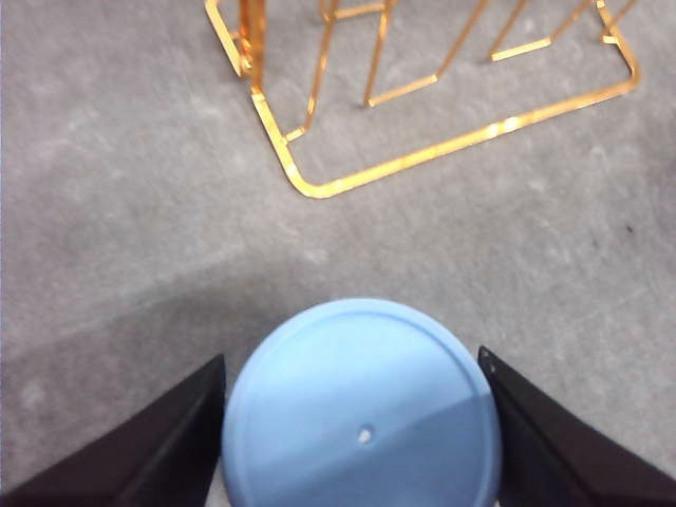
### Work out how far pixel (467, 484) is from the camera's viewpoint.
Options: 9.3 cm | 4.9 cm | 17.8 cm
9.3 cm

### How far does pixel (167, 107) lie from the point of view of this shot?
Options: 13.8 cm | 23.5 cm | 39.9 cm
23.5 cm

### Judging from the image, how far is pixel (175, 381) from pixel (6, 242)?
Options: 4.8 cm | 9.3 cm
9.3 cm

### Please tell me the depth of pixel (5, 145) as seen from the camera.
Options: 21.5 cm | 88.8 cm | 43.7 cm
21.5 cm

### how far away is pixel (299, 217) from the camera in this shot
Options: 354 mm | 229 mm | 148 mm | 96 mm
229 mm

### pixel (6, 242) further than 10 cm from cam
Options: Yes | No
Yes

